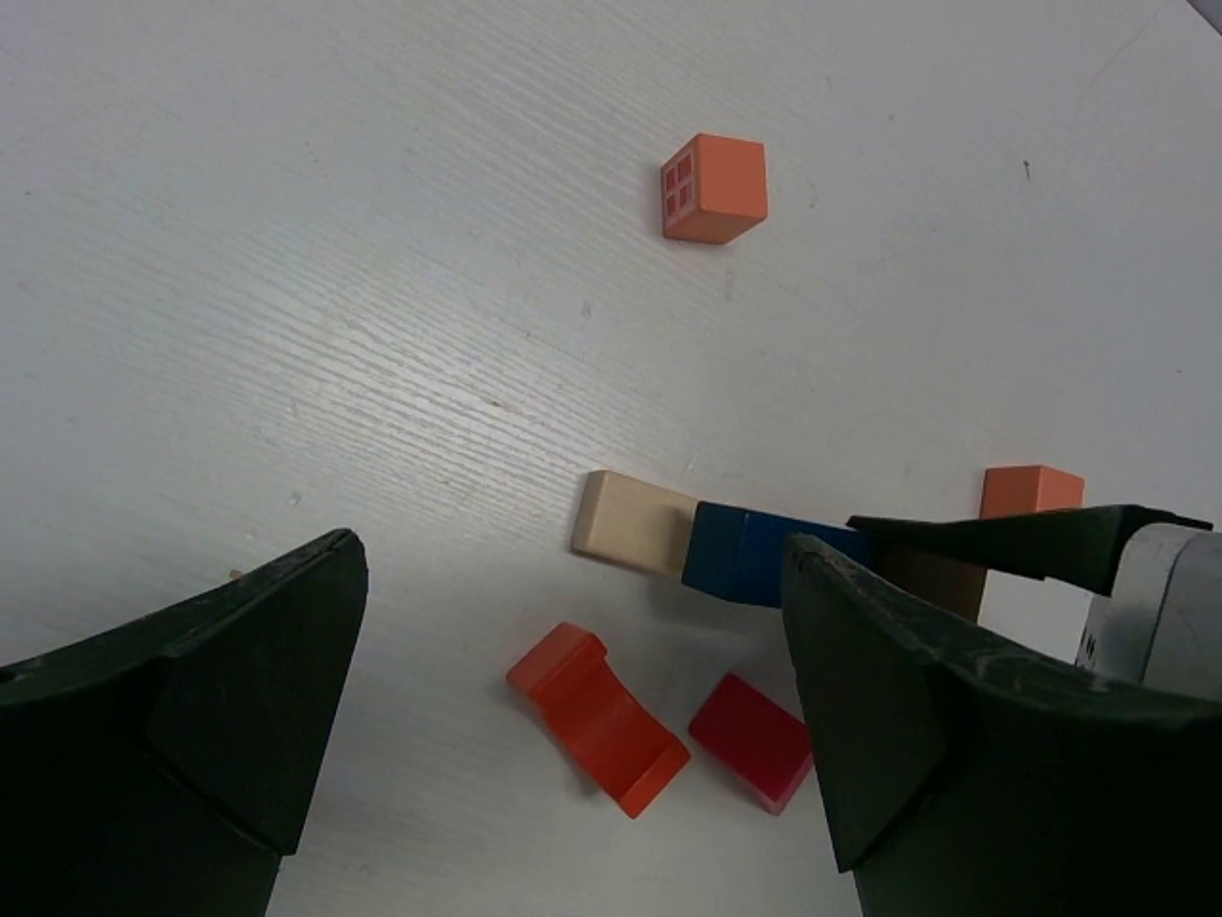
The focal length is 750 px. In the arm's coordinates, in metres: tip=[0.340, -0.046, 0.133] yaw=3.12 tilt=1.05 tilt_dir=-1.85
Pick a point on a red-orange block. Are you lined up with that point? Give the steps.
Red-orange block: at (621, 746)
Going straight down, the gripper lands at: (439, 548)
Error right in the image ≈ 0.061 m
Error up in the image ≈ -0.068 m
Image right, in the arm's axes = (cos(yaw), sin(yaw)) = (cos(3.12), sin(3.12)) = (-1.000, 0.022)
Image up, in the arm's axes = (-sin(yaw), cos(yaw)) = (-0.022, -1.000)
Move = error right × image right + error up × image up = 0.061 × (-1.000, 0.022) + (-0.068) × (-0.022, -1.000) = (-0.060, 0.069) m
New position = tip + move = (0.340, -0.046) + (-0.060, 0.069) = (0.280, 0.023) m
Distance to move = √((-0.060)² + 0.069²) = 0.091 m
Lined up (within 0.02 m)? 0.091 ≥ 0.02, so no
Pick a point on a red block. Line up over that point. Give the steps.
Red block: at (739, 726)
Going straight down, the gripper lands at: (439, 548)
Error right in the image ≈ 0.114 m
Error up in the image ≈ -0.068 m
Image right, in the arm's axes = (cos(yaw), sin(yaw)) = (cos(3.12), sin(3.12)) = (-1.000, 0.022)
Image up, in the arm's axes = (-sin(yaw), cos(yaw)) = (-0.022, -1.000)
Move = error right × image right + error up × image up = 0.114 × (-1.000, 0.022) + (-0.068) × (-0.022, -1.000) = (-0.113, 0.071) m
New position = tip + move = (0.340, -0.046) + (-0.113, 0.071) = (0.227, 0.025) m
Distance to move = √((-0.113)² + 0.071²) = 0.133 m
Lined up before moving (within 0.02 m)? 0.133 ≥ 0.02, so no
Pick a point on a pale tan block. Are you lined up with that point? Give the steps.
Pale tan block: at (634, 524)
Going straight down, the gripper lands at: (439, 548)
Error right in the image ≈ 0.067 m
Error up in the image ≈ 0.009 m
Image right, in the arm's axes = (cos(yaw), sin(yaw)) = (cos(3.12), sin(3.12)) = (-1.000, 0.022)
Image up, in the arm's axes = (-sin(yaw), cos(yaw)) = (-0.022, -1.000)
Move = error right × image right + error up × image up = 0.067 × (-1.000, 0.022) + 0.009 × (-0.022, -1.000) = (-0.067, -0.008) m
New position = tip + move = (0.340, -0.046) + (-0.067, -0.008) = (0.273, -0.054) m
Distance to move = √((-0.067)² + (-0.008)²) = 0.067 m
Lined up (within 0.02 m)? 0.067 ≥ 0.02, so no
